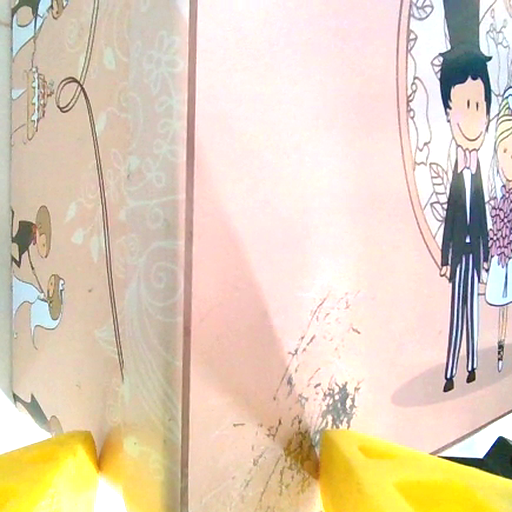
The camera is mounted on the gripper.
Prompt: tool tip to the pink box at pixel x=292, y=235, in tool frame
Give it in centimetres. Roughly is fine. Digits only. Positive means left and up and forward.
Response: (-2, 4, 1)

